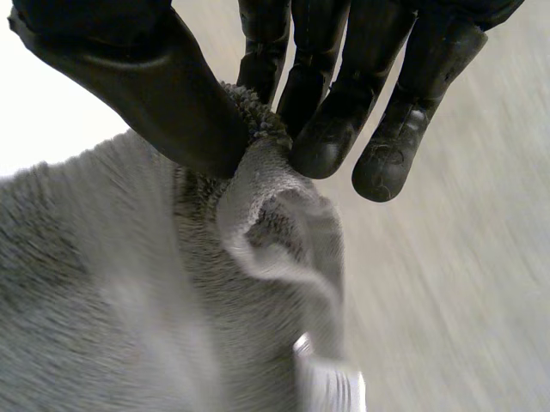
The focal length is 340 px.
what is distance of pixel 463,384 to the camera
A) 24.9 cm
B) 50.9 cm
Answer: B
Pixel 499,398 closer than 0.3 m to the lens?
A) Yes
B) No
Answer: B
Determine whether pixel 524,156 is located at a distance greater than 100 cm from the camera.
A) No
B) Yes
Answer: A
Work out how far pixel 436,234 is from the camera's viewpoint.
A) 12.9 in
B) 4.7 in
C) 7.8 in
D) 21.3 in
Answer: D
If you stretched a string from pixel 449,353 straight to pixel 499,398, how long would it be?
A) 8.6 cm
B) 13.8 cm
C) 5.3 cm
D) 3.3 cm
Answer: A
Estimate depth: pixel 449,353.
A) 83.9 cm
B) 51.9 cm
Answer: B
